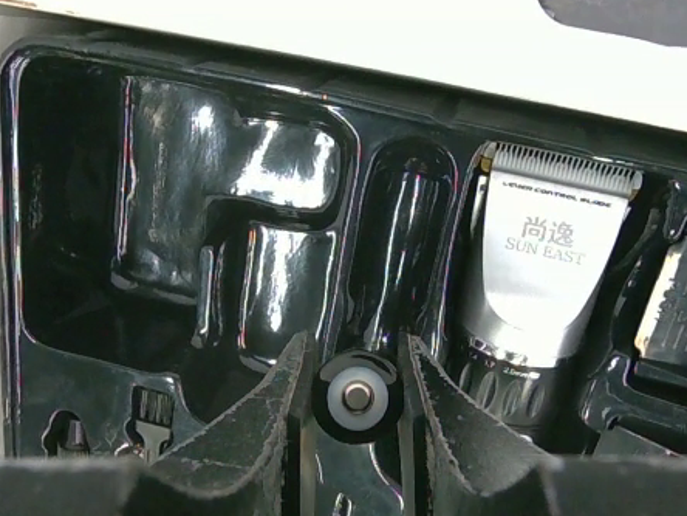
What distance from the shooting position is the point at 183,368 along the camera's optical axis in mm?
202

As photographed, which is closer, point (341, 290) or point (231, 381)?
point (341, 290)

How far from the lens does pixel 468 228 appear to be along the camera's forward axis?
0.168m

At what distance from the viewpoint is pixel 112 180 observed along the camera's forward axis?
22.1cm

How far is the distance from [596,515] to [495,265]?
0.137 meters

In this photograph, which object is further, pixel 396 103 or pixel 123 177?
pixel 123 177

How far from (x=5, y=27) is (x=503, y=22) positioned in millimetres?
136

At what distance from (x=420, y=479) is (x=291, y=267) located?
118 mm

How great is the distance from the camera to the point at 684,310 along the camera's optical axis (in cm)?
15.7

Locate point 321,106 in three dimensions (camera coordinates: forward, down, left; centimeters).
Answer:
(15.8, -3.9, 0.6)

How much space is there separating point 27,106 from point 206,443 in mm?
138

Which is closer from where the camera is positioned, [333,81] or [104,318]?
[333,81]

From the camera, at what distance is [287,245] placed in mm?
212

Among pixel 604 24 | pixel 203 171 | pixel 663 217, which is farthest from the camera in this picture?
pixel 203 171

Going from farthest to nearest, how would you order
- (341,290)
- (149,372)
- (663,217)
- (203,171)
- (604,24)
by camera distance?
(203,171) > (149,372) > (341,290) > (663,217) > (604,24)

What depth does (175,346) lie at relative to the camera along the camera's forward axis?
8.39 inches

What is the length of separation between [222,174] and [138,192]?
0.034 meters

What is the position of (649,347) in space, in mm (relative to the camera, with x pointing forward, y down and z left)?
(162, 25, -84)

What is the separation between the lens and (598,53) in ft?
0.437

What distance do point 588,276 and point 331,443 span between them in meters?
0.094

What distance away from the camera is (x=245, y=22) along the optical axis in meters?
0.149

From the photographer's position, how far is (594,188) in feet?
0.537

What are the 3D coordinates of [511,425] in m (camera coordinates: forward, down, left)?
(0.177, 0.049, -0.050)
